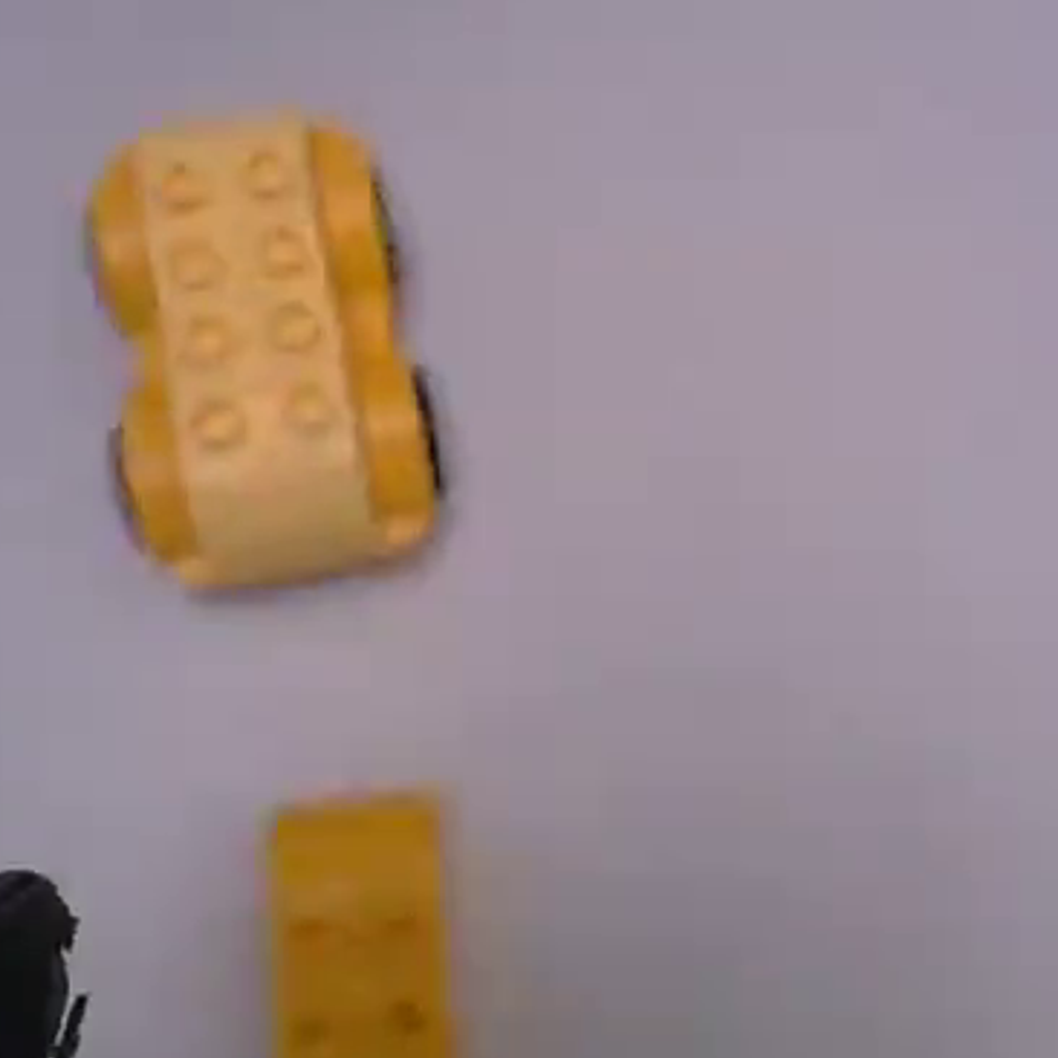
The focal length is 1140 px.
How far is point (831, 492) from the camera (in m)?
0.263
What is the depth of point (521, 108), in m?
0.271
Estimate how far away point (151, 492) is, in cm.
21.0
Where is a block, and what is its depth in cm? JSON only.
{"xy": [362, 972], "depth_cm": 20.8}
